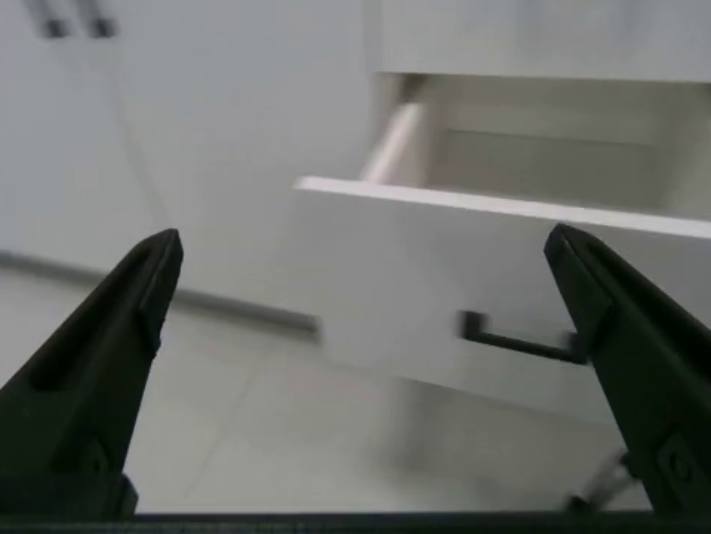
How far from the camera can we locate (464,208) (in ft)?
1.06

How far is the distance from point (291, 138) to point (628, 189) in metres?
0.39

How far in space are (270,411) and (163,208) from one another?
1.262ft

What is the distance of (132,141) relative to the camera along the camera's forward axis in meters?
0.73

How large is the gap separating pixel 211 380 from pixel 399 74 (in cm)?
62.4

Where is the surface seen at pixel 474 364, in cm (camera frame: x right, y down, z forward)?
(10.2, 8.3, 42.2)

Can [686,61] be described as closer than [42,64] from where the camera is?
Yes

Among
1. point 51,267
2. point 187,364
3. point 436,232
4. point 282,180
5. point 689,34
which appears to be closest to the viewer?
point 436,232

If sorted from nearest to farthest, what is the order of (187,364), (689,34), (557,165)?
1. (689,34)
2. (557,165)
3. (187,364)

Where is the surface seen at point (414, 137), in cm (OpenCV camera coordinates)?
(6.2, -13.8, 52.9)

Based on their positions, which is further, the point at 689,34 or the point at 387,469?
the point at 387,469

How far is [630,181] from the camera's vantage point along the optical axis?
1.747ft

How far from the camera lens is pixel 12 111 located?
2.551ft

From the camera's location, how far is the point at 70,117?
74.0 cm

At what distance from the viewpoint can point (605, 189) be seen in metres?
0.54

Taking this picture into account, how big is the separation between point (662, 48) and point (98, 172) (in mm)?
782

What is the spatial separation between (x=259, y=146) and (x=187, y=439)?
0.49 meters

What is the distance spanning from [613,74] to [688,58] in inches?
2.21

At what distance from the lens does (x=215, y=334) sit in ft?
3.15

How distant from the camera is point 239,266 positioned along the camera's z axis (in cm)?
81.9

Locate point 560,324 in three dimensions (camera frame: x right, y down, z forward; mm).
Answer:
(149, 42, 362)

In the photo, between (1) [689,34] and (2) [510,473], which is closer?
(1) [689,34]

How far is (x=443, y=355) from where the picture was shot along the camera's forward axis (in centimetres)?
42.6
